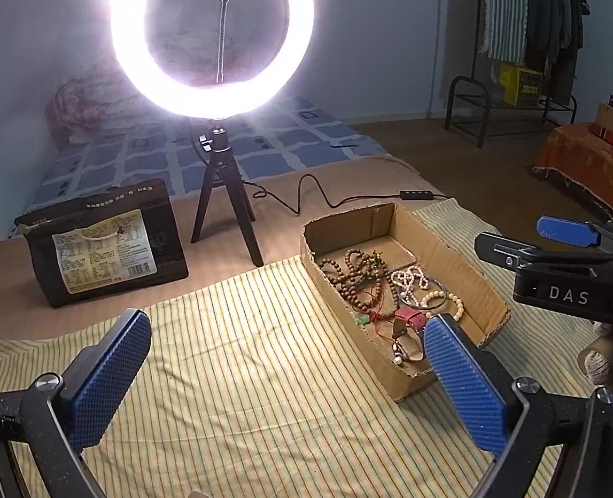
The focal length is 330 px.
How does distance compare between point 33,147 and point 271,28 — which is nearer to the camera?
point 271,28

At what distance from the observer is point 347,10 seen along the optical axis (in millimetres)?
1461

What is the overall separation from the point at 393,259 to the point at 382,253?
21 mm

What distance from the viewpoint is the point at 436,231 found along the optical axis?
0.535m

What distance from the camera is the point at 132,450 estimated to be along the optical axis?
0.837 ft

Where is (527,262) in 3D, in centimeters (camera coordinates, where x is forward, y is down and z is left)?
(14.6, 1.0, -11.7)

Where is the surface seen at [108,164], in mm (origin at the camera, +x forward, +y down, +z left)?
(793, -233, 563)

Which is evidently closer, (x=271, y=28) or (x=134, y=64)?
(x=134, y=64)

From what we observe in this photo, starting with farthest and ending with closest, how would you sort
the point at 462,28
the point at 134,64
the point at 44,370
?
the point at 462,28, the point at 44,370, the point at 134,64

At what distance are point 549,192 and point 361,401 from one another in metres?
1.616

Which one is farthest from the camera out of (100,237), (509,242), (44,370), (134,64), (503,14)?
(503,14)

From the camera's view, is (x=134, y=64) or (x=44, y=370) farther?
(x=44, y=370)

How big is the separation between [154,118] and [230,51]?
0.830 metres

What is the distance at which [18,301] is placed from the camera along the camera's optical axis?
1.253 feet

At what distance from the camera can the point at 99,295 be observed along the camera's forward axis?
16.33 inches

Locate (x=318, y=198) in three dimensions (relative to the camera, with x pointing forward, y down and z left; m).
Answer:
(0.628, -0.097, -0.024)

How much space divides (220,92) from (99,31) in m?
1.225

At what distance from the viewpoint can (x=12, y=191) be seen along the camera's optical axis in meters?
0.583

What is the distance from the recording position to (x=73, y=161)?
0.837 m

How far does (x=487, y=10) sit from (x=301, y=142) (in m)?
1.547

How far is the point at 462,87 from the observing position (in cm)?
187.2

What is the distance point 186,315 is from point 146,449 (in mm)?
184

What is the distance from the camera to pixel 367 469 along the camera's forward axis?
26.0cm
